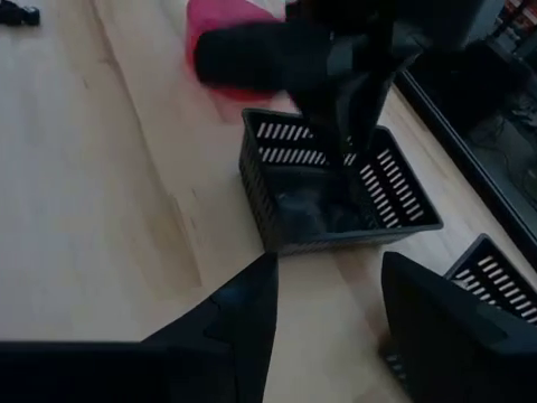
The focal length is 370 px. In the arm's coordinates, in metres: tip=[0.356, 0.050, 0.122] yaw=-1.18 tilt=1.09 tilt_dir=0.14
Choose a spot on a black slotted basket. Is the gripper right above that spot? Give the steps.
Black slotted basket: pixel (387, 212)
Where the gripper would land: (206, 373)
Gap right in the picture ≈ 0.142 m
Gap up in the picture ≈ 0.149 m
Picture right, in the arm's axes = (cos(yaw), sin(yaw)) = (cos(-1.18), sin(-1.18)) = (0.381, -0.925)
Picture up, in the arm's axes = (-sin(yaw), cos(yaw)) = (0.925, 0.381)
Move = gap right · picture right + gap up · picture up = 0.142 · (0.381, -0.925) + 0.149 · (0.925, 0.381) = (0.192, -0.075) m
New position = tip + move = (0.356, 0.050) + (0.192, -0.075) = (0.548, -0.025) m
Distance to move = √(0.192² + (-0.075)²) = 0.206 m
Lined up (within 0.02 m)? 0.206 ≥ 0.02, so no
